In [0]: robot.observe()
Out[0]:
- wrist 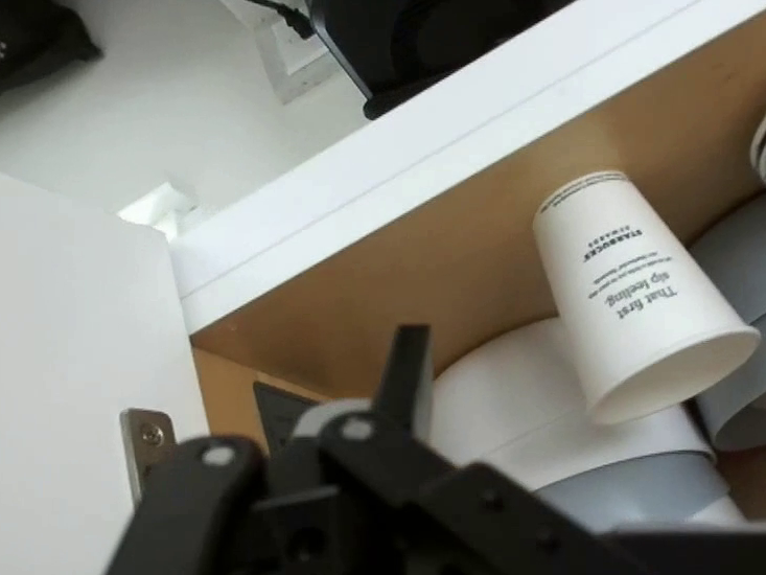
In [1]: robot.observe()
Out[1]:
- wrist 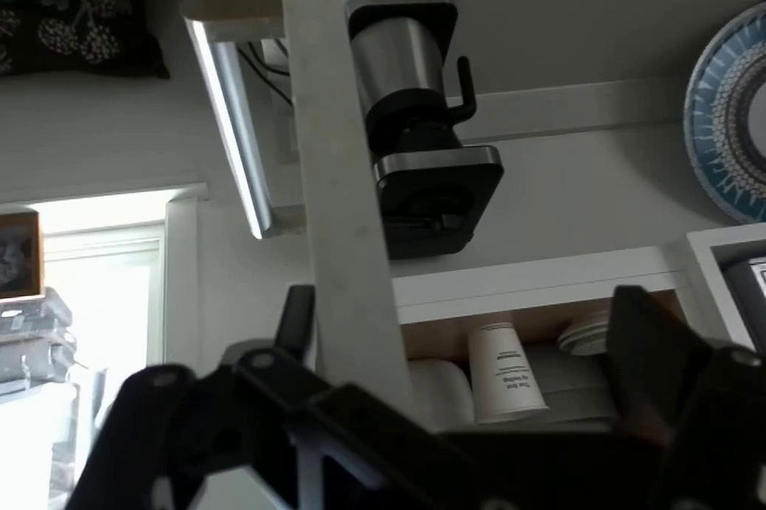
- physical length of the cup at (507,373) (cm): 10.0
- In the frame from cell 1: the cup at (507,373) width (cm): 6.3
